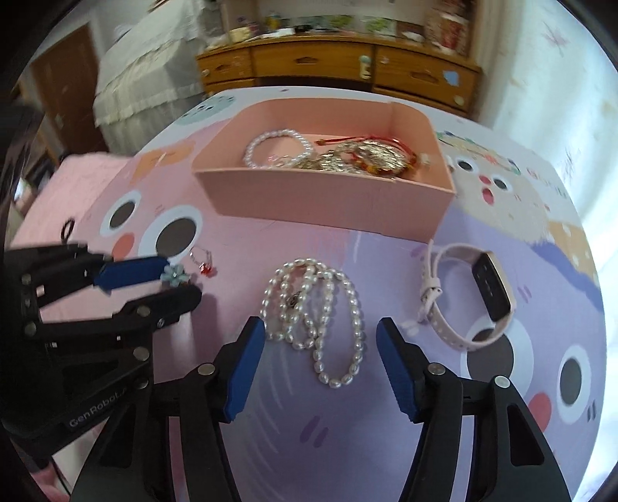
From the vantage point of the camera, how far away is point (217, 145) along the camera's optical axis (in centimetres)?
16.6

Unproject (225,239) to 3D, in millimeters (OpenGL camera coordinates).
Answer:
(-69, 19, -163)

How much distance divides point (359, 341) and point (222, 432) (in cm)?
9.3

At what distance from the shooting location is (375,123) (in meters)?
0.202

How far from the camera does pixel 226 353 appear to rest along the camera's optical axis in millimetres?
83

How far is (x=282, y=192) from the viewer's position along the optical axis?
143 millimetres

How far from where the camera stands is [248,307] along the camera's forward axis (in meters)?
0.137

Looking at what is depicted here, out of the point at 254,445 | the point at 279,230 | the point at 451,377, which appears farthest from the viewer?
the point at 279,230

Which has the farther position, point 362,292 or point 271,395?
point 362,292

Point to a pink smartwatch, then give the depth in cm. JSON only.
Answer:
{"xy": [469, 297], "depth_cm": 13.2}

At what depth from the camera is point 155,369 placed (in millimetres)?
116

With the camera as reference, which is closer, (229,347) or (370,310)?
(229,347)

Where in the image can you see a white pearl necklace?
(317, 313)

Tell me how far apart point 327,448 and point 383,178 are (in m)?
0.146

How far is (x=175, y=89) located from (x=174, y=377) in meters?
1.327

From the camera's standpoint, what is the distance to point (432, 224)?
0.137m

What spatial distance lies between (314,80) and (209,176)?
2.730ft

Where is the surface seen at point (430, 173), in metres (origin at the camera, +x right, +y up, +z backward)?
(0.082, 0.068, -0.152)

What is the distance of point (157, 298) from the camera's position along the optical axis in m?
0.101
